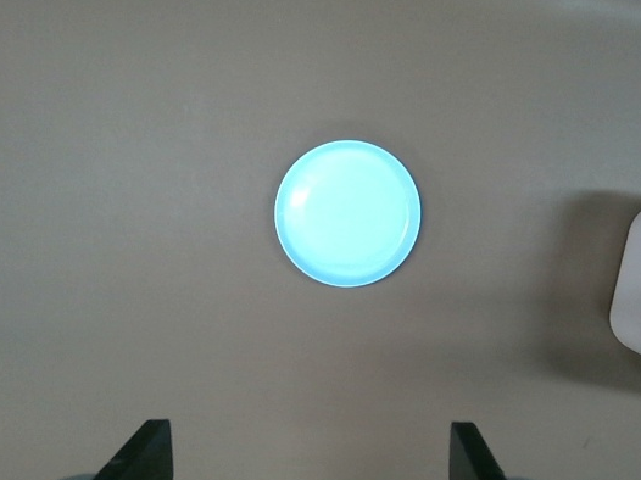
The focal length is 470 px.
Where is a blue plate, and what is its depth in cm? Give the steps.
Pixel: (349, 200)
Edges: (347, 140), (347, 286)
Span in the image = 286 - 140 = 146 px
Real span ≈ 18.7 cm
Distance from the camera = focal length · real span / span in the image = 470 · 18.7 / 146 = 60.2 cm
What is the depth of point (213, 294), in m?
0.635
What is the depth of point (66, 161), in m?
0.624
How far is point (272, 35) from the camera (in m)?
0.605
